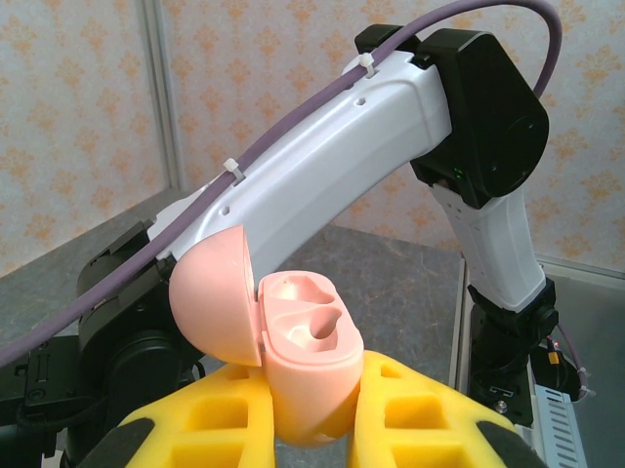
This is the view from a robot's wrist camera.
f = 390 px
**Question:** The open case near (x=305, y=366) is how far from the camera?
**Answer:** 0.068 meters

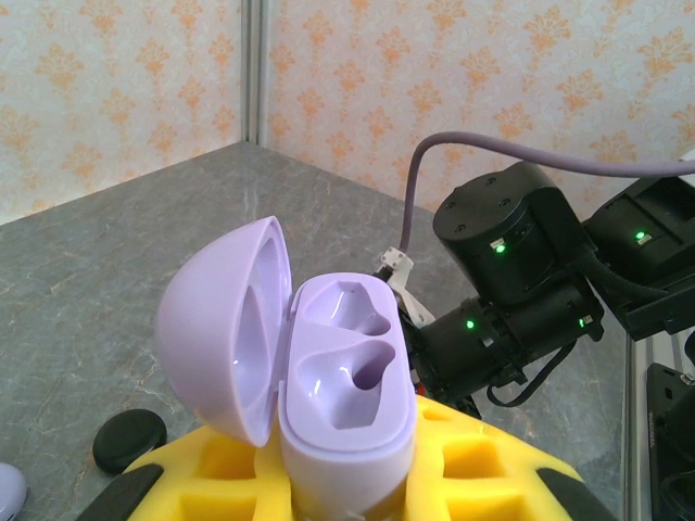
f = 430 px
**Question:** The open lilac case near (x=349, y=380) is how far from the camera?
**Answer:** 0.070 meters

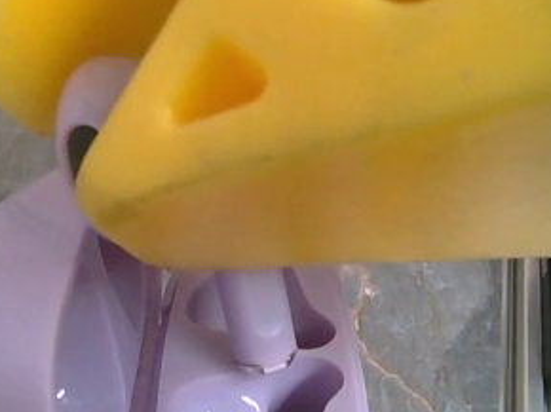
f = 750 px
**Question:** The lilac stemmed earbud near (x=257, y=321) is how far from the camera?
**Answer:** 0.068 meters

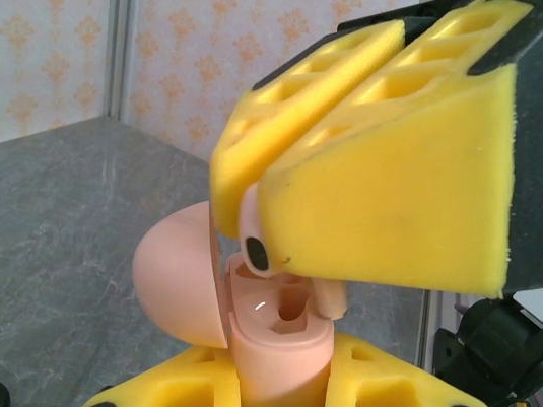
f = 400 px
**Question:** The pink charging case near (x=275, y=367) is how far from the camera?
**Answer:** 0.068 meters

